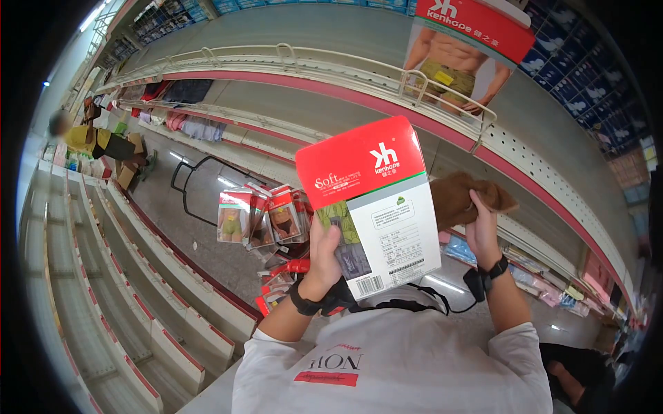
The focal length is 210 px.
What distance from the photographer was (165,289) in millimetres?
980

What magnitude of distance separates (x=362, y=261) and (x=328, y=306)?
0.14 metres

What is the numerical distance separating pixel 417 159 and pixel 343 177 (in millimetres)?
82

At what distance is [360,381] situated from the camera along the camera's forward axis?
18.8cm

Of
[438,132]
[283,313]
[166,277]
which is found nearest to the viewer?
[438,132]

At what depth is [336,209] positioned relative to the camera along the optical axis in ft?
0.76

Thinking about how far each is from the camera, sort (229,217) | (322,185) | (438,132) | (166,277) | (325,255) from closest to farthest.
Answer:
1. (322,185)
2. (325,255)
3. (438,132)
4. (229,217)
5. (166,277)

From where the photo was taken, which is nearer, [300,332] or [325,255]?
[325,255]

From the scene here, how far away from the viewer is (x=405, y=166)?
8.44 inches

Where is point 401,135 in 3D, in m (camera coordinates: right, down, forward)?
(0.061, -0.085, 0.201)

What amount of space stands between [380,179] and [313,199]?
0.07m

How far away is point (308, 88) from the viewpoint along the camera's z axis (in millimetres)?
322

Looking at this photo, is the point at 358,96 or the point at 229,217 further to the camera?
the point at 229,217

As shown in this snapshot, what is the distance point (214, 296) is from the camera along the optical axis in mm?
1243

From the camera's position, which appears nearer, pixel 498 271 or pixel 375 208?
pixel 375 208

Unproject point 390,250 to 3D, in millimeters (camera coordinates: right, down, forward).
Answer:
(58, 39, 253)

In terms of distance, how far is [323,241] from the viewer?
23.3 cm

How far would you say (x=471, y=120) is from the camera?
0.851 feet

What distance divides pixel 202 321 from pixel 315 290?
3.820ft

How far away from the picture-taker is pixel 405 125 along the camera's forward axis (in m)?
0.20

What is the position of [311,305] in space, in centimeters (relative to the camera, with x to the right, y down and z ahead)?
(-4.7, 12.9, 29.9)

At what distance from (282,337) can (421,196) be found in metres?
0.32

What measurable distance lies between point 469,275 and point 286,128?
0.65 metres
